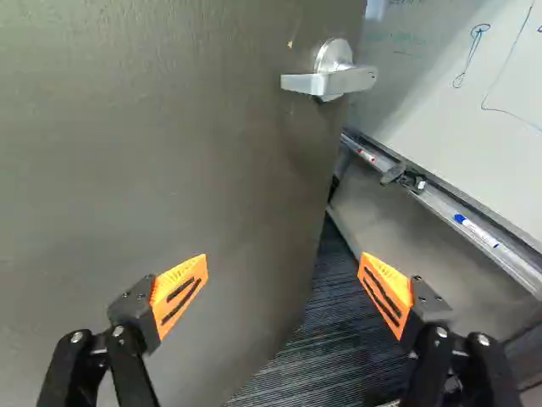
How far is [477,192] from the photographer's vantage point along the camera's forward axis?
0.559 meters

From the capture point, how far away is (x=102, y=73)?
16.5 cm

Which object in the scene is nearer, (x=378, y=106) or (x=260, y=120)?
(x=260, y=120)

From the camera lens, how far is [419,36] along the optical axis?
646 millimetres

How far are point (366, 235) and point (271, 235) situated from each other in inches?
37.13

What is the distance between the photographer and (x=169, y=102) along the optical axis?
20.9 cm

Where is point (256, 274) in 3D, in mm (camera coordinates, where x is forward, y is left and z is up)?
(486, 54, -152)

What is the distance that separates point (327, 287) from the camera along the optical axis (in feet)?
3.698

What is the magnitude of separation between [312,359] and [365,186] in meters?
0.942

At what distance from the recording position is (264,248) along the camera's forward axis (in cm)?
45.7

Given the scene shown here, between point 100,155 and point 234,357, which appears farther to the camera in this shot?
point 234,357

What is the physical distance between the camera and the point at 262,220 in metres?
0.407

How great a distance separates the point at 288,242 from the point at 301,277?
0.773ft

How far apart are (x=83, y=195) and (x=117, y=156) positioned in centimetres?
5.1

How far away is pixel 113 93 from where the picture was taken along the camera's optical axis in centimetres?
17.7

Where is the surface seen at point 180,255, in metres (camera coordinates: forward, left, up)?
(0.312, 0.152, -0.069)

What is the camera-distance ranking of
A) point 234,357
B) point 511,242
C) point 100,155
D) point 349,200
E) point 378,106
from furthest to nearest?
point 349,200, point 378,106, point 234,357, point 511,242, point 100,155

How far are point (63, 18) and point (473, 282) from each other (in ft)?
3.479

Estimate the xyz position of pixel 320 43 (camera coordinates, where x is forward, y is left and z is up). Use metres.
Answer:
(0.297, -0.062, 0.249)

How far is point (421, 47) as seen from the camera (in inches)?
25.42

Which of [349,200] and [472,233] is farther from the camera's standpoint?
[349,200]

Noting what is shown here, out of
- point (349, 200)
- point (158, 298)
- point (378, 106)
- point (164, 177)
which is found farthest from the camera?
point (349, 200)

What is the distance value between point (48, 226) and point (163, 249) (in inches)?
4.76
